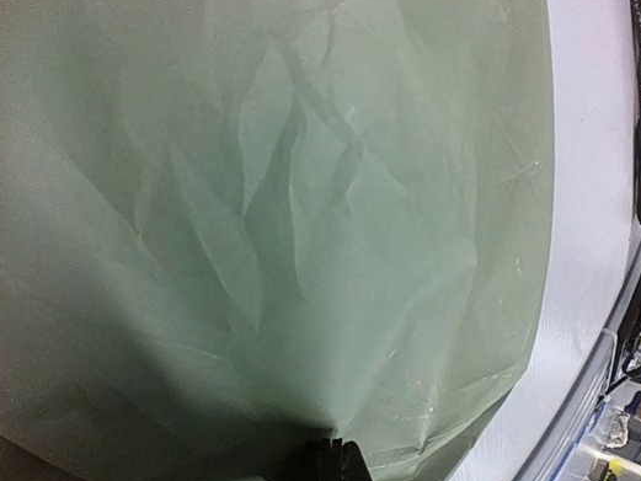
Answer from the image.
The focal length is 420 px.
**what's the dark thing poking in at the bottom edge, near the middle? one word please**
gripper

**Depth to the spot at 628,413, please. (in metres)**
Depth: 0.598 m.

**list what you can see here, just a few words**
wrinkled greenish sheet, white surface, dark gripper tip, clear plastic bin, some clutter

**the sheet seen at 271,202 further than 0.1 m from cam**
no

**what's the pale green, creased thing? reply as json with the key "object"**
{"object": "crumpled sheet"}

